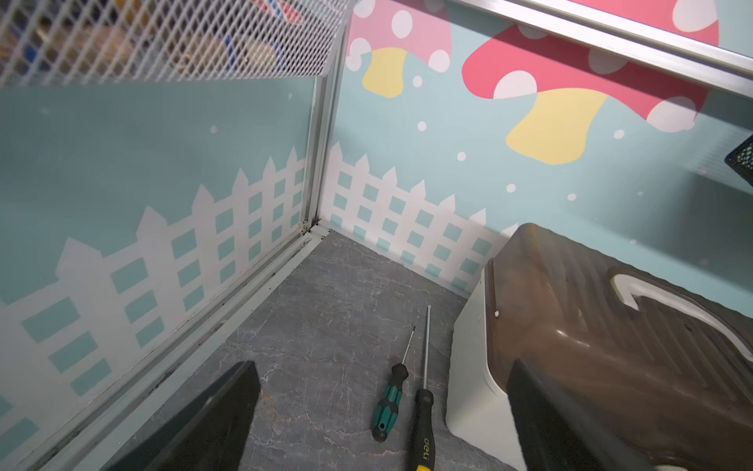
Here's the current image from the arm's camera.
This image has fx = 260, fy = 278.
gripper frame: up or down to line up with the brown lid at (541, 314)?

Down.

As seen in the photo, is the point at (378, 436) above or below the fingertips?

Below.

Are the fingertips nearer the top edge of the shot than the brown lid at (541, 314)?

No.

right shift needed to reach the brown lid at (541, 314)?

yes

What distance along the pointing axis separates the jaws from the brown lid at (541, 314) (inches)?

About 4.1 inches.

